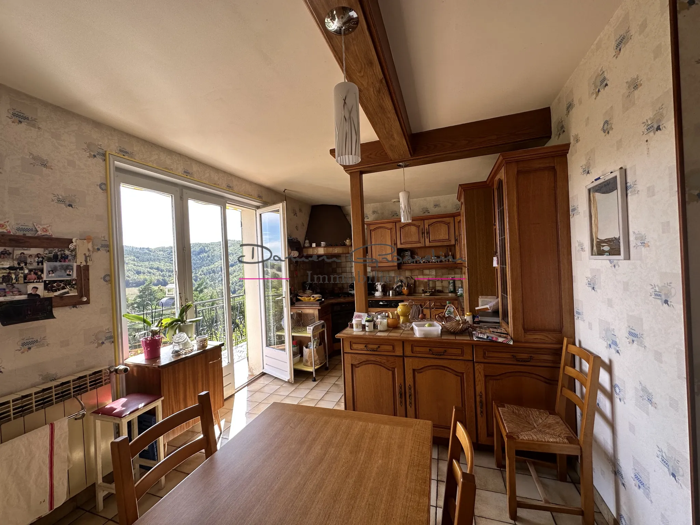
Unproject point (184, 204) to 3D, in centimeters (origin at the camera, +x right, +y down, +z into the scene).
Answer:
(-164, -57, 283)

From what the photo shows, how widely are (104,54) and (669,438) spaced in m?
2.95

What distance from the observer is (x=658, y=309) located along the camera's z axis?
1125mm

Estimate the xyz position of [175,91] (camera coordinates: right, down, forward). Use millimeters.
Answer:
(-1043, -1019, 1709)

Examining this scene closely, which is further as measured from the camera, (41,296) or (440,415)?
(440,415)

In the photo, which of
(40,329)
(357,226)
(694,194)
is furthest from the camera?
(357,226)

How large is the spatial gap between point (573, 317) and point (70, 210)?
133 inches

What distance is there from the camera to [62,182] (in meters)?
1.83

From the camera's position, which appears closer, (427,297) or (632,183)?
(632,183)

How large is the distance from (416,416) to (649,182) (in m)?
1.97

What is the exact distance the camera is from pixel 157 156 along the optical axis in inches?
96.7

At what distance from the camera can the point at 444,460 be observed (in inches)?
81.8

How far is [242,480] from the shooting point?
3.23 feet

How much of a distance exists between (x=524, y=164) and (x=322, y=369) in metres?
3.40

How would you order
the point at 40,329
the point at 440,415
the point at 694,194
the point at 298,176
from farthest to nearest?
the point at 298,176 → the point at 440,415 → the point at 40,329 → the point at 694,194

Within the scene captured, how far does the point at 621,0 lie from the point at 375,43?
3.53 ft

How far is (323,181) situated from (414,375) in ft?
8.79

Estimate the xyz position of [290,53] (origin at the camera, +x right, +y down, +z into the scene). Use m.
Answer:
(-0.30, -1.06, 1.45)

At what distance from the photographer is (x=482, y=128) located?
229 centimetres

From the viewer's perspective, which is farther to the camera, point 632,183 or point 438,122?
point 438,122

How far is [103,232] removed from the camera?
2.05 m

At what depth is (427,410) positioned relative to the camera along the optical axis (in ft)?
7.18

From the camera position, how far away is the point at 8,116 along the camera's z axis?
5.27 ft
